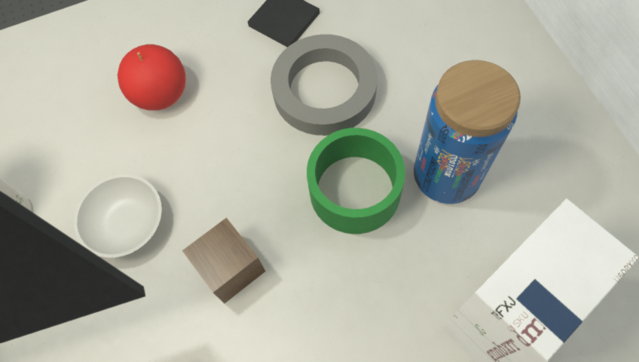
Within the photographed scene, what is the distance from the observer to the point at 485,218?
541 mm

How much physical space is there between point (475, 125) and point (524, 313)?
0.454ft

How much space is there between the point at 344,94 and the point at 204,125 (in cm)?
15.6

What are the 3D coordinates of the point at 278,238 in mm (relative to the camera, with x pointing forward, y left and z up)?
(543, 40, -57)

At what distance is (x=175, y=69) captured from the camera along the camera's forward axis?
0.57m

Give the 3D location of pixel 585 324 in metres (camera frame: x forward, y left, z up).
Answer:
(0.496, -0.239, -0.129)

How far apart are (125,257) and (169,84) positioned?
18.0cm

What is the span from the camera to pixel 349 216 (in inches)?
19.60

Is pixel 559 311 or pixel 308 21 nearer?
pixel 559 311

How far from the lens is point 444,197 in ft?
1.73

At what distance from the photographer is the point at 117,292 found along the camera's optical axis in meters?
0.39

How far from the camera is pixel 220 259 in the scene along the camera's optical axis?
48.7 centimetres

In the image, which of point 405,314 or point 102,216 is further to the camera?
point 102,216

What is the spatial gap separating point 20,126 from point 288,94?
0.983 feet

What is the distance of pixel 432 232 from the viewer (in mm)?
538

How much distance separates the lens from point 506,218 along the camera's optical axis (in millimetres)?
540

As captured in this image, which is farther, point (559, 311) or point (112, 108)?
point (112, 108)
